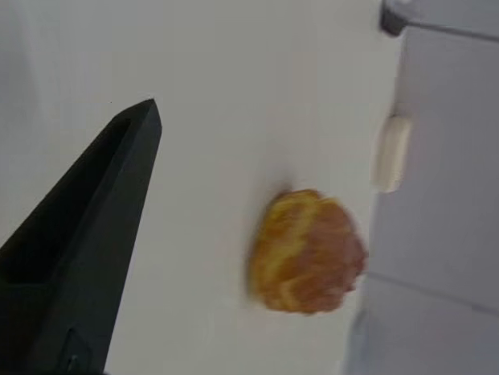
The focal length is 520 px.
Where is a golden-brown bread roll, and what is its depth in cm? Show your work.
Location: (307, 252)
Endpoints: (287, 312), (328, 197)
Size in the image = √((328 - 287)² + (312 - 197)²) = 122 px
True size ≈ 6.9 cm
Distance from the camera = focal length · true size / size in the image = 520 · 6.9 / 122 = 29.4 cm
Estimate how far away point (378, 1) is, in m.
0.408
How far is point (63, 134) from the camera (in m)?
0.139
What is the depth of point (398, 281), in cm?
78.5
